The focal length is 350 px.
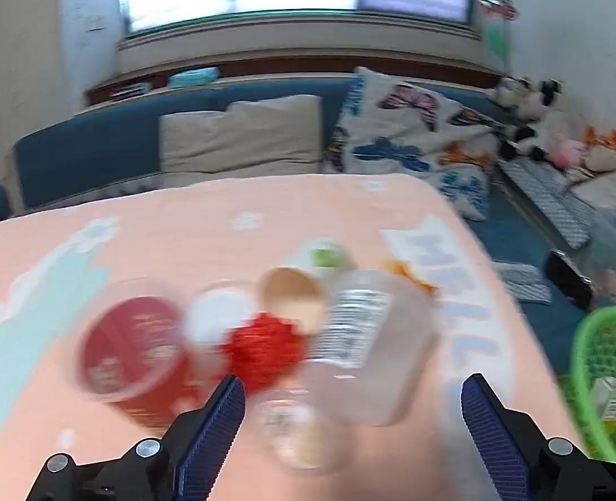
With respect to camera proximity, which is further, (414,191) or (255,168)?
(255,168)

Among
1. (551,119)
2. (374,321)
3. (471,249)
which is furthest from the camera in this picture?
(551,119)

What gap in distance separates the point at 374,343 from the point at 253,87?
1198 millimetres

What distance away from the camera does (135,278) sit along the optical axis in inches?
15.41

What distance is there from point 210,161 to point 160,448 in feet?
3.833

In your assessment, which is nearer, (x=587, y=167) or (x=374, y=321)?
(x=374, y=321)

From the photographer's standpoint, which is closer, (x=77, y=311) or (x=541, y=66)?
(x=77, y=311)

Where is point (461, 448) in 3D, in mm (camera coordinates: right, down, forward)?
(117, 152, 216)

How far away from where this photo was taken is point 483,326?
1.029 ft

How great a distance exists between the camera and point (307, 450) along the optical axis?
0.745 ft

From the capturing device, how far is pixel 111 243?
0.455 metres

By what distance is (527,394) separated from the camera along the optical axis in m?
0.244

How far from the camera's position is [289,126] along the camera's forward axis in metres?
1.133

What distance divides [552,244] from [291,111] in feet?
3.170

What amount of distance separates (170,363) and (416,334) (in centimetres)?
16.6

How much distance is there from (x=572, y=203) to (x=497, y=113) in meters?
0.534

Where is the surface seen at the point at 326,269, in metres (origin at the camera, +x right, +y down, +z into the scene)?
(0.016, 0.016, 0.297)

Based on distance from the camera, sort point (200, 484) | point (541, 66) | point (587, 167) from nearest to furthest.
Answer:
point (200, 484) < point (587, 167) < point (541, 66)

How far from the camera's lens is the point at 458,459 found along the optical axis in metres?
0.208

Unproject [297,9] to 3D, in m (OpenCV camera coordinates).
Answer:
(-0.107, -1.360, 1.595)

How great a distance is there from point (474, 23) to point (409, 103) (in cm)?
117.7

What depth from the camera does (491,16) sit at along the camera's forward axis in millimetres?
1067

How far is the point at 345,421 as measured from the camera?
9.62 inches
